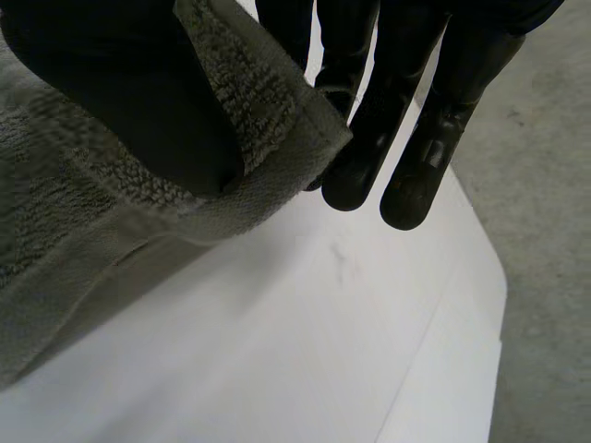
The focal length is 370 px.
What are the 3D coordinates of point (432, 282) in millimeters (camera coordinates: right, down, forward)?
(145, 67, 376)

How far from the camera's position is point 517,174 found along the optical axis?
0.534m

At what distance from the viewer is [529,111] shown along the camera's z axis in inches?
19.63

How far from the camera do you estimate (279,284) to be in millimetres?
224

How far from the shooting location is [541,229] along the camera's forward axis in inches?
21.40

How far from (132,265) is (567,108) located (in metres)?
0.560

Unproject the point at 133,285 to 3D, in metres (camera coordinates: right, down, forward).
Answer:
(-0.071, 0.030, 0.161)

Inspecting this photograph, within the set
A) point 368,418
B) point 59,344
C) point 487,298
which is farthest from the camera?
point 487,298

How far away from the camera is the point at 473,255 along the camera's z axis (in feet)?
1.647

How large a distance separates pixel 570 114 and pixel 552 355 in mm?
394

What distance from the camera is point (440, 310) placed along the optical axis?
1.206 feet

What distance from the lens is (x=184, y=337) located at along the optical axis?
170mm

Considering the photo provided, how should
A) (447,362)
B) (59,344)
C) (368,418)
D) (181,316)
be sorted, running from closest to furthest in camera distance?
(59,344) → (181,316) → (368,418) → (447,362)

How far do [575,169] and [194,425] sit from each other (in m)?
0.569

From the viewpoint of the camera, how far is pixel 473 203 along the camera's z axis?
58.4cm

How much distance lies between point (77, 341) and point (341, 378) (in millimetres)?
158

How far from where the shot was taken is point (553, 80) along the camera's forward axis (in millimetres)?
472

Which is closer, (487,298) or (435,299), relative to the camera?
(435,299)

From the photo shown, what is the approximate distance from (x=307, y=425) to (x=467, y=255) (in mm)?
369

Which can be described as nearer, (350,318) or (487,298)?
(350,318)

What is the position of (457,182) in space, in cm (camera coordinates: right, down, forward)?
(26.3, -5.8, 57.7)

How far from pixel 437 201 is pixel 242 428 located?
387 mm
